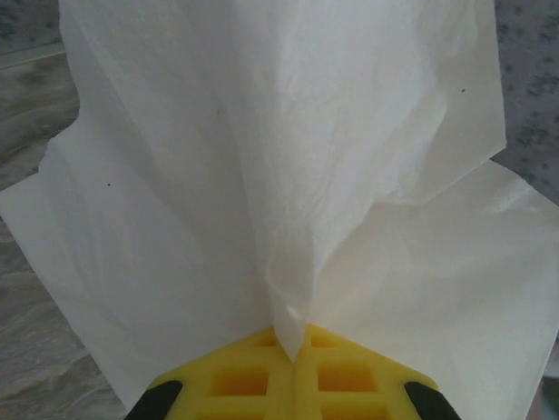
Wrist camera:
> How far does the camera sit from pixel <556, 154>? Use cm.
About 59.5 centimetres.
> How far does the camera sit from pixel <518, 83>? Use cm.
About 58.5 centimetres.
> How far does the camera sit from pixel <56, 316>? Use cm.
About 40.0 centimetres.
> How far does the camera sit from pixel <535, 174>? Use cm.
About 63.4 centimetres.
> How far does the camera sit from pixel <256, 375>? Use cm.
About 7.1 centimetres.
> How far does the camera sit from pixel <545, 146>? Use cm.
About 60.1 centimetres.
